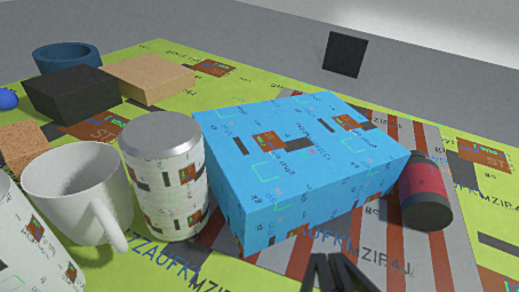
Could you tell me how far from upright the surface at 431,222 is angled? 0 degrees
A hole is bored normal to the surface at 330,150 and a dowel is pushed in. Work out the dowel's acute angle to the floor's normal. 0 degrees
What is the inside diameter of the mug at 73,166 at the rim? 7.0 cm
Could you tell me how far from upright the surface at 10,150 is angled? 90 degrees
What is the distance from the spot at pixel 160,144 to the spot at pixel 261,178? 9.6 cm
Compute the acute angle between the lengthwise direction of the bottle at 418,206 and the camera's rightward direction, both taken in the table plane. 71 degrees
